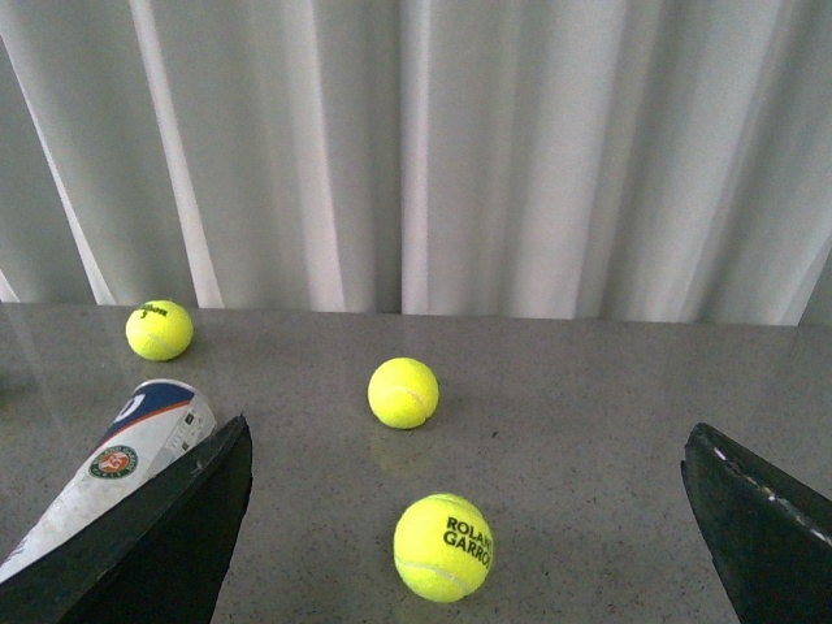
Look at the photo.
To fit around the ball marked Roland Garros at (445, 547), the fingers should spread 2.6 in.
